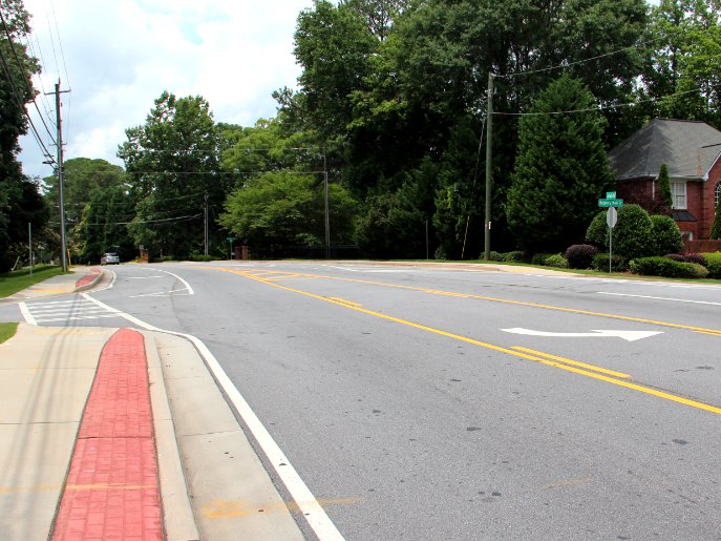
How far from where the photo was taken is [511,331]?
11591 mm

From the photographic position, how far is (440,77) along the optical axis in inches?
1821

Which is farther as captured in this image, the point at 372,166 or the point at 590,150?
the point at 372,166

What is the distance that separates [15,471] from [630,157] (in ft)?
144

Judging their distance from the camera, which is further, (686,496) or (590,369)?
(590,369)

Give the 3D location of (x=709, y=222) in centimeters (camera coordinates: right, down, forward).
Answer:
(2060, -284, 4220)

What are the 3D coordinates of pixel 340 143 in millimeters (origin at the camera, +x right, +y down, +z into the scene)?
(-1708, -10879, 61524)

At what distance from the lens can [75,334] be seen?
1270 cm

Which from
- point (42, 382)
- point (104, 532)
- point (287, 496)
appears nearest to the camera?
point (104, 532)

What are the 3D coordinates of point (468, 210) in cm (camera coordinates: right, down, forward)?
(690, -381, 4573)

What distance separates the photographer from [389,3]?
69.0 metres

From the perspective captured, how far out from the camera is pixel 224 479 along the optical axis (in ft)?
17.2

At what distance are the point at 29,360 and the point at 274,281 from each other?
56.5 feet

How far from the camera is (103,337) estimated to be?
482 inches

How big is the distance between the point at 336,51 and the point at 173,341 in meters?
49.7

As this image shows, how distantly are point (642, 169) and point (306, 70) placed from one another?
2935 centimetres

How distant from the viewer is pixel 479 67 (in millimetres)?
46304

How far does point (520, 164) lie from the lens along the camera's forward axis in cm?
4005

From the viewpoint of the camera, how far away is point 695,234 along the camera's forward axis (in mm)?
42437

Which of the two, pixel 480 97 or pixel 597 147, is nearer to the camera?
pixel 597 147

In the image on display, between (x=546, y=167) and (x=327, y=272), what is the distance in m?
14.1

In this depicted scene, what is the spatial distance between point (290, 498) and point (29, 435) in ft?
8.46

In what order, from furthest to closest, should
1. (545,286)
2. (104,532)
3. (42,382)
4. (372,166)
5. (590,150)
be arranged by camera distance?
(372,166) → (590,150) → (545,286) → (42,382) → (104,532)
